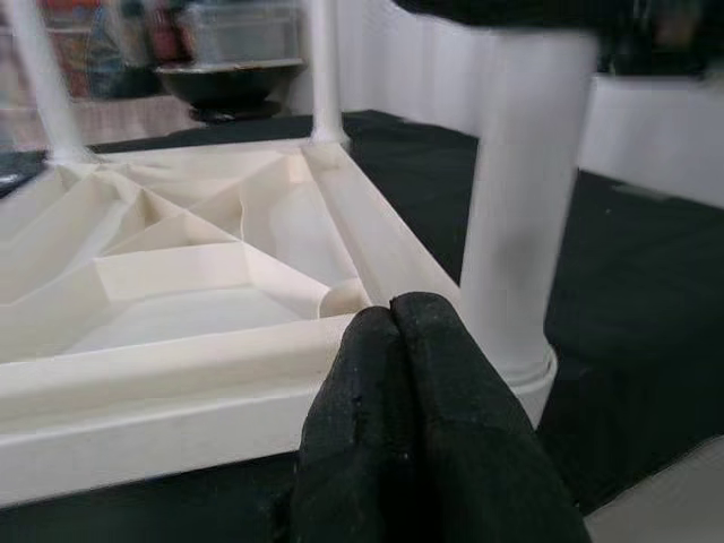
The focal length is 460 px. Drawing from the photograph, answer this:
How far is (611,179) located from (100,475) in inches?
21.33

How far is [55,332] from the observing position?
0.222 meters

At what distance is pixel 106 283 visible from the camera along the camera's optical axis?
9.84 inches

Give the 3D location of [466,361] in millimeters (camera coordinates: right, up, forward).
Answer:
(15, -13, 70)

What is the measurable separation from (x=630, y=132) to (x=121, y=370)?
0.545m

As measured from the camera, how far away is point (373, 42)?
878 mm

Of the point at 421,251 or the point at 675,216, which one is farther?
the point at 675,216

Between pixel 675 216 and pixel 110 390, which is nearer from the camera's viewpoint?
pixel 110 390

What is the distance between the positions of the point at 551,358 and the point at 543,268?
0.055m

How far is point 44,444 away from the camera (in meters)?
0.166

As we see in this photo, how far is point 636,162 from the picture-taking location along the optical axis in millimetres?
515

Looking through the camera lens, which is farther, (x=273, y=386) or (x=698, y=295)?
(x=698, y=295)

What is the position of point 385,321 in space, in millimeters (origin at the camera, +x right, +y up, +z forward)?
(3, -9, 83)

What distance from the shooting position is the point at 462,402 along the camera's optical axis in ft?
0.209

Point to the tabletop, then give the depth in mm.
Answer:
[171, 373], 176 mm

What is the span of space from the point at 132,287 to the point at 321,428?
22.6 centimetres

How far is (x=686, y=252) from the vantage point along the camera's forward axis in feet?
1.209

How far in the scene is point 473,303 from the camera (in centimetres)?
20.0
